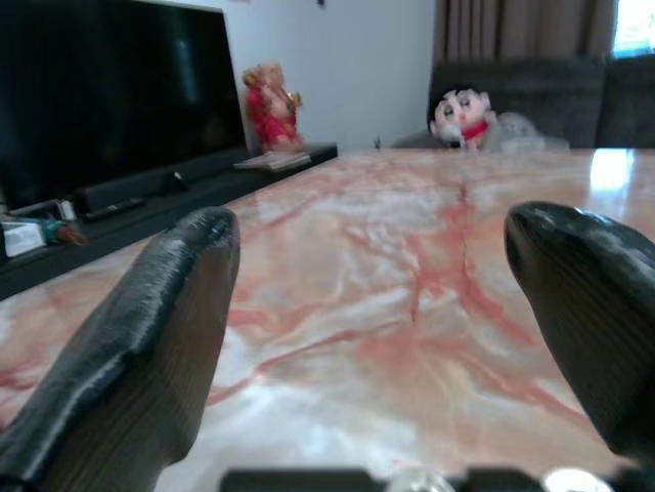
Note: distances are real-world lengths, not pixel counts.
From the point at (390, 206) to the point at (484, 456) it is 15.4 inches.
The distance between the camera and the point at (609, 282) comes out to 2.6 inches.
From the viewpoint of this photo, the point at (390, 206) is 21.7 inches away.
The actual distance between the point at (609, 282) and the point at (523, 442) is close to 6.4 inches.
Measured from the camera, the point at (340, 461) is 7.5 inches away.
